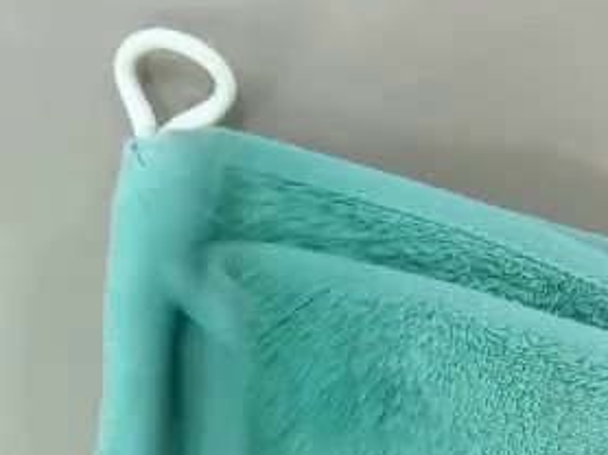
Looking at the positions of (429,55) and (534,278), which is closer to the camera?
(534,278)

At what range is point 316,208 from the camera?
0.531ft

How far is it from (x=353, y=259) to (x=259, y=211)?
22 mm

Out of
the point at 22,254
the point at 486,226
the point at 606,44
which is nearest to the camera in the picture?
the point at 486,226

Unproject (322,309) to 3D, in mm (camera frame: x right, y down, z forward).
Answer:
(4, 17, 163)

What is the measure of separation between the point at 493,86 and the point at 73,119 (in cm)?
10.4

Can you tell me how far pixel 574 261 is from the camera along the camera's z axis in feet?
0.512

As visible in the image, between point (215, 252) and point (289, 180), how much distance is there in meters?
0.021

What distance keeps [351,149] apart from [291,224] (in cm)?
3.6

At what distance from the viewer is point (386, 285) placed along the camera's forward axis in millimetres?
162

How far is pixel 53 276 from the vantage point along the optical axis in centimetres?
20.7

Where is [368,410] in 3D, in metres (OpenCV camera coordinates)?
(0.015, 0.039, 0.169)

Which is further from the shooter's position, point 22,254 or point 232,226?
point 22,254

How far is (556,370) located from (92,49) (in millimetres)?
133

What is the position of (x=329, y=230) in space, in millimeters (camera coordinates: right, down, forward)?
(5, 1, 162)

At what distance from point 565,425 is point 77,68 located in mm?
144

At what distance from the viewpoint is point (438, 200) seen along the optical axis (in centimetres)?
15.9

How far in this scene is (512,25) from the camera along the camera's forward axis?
0.181 metres

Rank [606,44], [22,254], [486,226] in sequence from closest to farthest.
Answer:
[486,226] < [606,44] < [22,254]

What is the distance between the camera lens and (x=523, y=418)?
165mm

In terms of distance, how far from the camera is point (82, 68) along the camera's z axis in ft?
0.634

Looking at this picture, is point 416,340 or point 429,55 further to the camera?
point 429,55

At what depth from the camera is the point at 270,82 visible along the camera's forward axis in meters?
0.190
